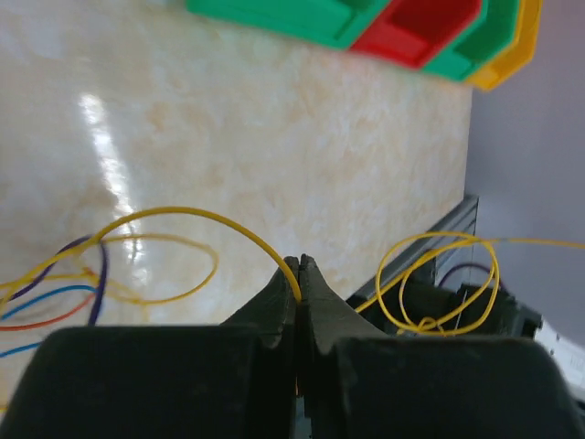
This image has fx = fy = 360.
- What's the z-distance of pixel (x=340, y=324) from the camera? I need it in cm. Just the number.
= 7.9
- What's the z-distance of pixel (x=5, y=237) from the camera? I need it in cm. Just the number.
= 14.8
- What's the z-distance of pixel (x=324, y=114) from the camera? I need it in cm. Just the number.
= 29.0
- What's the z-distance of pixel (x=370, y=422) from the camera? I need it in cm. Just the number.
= 2.9
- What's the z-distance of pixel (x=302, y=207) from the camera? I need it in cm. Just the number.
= 29.1
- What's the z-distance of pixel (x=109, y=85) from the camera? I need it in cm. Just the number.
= 16.7
